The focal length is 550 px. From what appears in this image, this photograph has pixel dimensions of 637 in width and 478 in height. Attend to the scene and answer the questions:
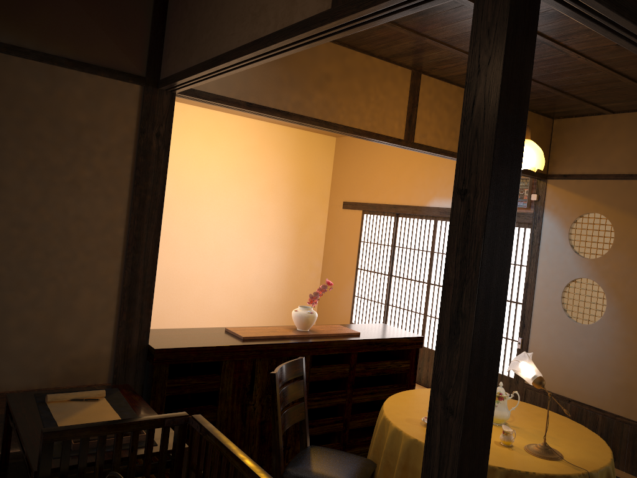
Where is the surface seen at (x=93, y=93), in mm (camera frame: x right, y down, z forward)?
(-1207, -697, 2959)

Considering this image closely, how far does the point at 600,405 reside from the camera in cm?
480

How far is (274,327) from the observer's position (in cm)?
399

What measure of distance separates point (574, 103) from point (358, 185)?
346 centimetres

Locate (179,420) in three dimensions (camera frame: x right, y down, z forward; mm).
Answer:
(-569, 808, 2258)

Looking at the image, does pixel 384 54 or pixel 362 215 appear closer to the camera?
pixel 384 54

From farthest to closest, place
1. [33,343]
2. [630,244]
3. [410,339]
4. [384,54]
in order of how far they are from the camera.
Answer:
[630,244] → [410,339] → [384,54] → [33,343]

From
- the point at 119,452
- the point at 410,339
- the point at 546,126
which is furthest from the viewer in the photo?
the point at 546,126

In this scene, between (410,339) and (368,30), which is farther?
(410,339)

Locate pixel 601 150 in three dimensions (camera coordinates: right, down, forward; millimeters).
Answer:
(2556, -652, 4986)

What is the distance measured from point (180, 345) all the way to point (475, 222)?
245 centimetres

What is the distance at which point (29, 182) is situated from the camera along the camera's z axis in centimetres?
281

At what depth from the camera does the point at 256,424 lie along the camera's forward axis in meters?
3.58

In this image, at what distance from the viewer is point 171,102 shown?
3192 mm

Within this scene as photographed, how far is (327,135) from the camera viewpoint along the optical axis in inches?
322

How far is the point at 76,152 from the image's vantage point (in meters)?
2.93

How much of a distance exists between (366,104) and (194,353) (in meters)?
2.11

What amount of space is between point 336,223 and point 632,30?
6570mm

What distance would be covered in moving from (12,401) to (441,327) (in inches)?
89.9

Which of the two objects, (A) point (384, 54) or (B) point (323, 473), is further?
(A) point (384, 54)

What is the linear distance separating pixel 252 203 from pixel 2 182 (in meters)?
4.85

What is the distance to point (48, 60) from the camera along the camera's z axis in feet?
9.22

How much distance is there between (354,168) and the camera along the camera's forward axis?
785 centimetres
